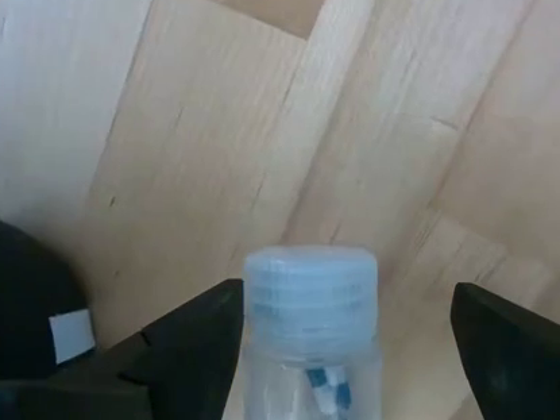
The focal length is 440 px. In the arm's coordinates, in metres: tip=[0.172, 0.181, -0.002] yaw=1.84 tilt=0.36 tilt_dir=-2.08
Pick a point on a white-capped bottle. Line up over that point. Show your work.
White-capped bottle: pixel (311, 284)
Where the gripper would land: (351, 301)
Gap right in the image ≈ -0.009 m
Gap up in the image ≈ 0.005 m
Image right, in the arm's axes = (cos(yaw), sin(yaw)) = (cos(1.84), sin(1.84)) = (-0.266, 0.964)
Image up, in the arm's axes = (-sin(yaw), cos(yaw)) = (-0.964, -0.266)
Move = gap right × image right + gap up × image up = -0.009 × (-0.266, 0.964) + 0.005 × (-0.964, -0.266) = (-0.002, -0.010) m
New position = tip + move = (0.172, 0.181) + (-0.002, -0.010) = (0.170, 0.171) m
Distance to move = √((-0.002)² + (-0.010)²) = 0.010 m
Already lined up (within 0.02 m)? 0.010 < 0.02, so yes
